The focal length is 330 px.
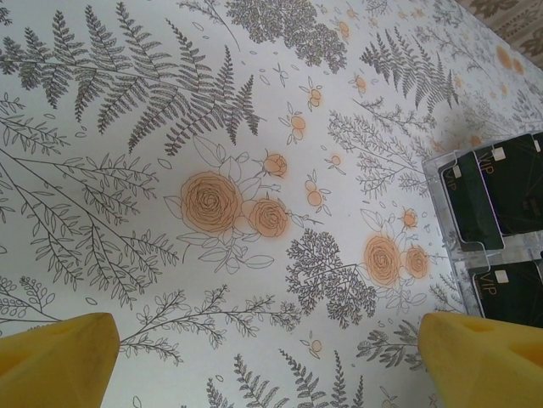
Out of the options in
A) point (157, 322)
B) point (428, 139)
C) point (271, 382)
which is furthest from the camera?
point (428, 139)

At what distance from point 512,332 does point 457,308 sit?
10.14 inches

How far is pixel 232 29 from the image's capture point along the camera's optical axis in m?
0.25

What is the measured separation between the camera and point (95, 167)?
7.04 inches

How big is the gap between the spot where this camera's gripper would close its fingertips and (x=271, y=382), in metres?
0.13

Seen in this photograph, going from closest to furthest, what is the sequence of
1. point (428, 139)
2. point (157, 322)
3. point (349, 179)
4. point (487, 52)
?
point (157, 322)
point (349, 179)
point (428, 139)
point (487, 52)

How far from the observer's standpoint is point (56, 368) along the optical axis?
69 millimetres

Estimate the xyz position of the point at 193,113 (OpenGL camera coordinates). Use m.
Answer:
(-0.053, 0.060, -0.216)

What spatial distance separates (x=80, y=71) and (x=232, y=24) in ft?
0.39

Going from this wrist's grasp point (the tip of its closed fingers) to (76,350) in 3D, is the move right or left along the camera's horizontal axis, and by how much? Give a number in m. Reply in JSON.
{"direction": "left", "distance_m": 0.048}

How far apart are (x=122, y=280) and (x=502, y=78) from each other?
0.56m

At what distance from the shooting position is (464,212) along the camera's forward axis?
0.992 ft

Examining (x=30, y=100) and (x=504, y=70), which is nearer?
(x=30, y=100)

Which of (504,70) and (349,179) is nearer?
(349,179)

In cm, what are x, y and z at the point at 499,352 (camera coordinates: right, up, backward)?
(4.8, -3.1, -6.9)

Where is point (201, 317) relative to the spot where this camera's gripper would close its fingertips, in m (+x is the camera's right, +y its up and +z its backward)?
(-0.043, -0.029, -0.093)

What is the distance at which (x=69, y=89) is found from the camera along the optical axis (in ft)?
0.60

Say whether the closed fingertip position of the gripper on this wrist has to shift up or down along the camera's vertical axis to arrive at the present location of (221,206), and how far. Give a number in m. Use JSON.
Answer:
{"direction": "up", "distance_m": 0.033}

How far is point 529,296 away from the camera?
278mm

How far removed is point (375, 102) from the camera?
1.030 feet

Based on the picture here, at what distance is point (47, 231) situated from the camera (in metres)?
0.16

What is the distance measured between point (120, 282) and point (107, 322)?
0.09 meters

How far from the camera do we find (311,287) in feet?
0.75

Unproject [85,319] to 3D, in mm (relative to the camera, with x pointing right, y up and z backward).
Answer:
(-49, -29, -84)

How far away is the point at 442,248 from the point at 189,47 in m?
0.28

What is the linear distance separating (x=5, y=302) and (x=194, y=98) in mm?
152

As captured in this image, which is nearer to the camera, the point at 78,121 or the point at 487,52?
the point at 78,121
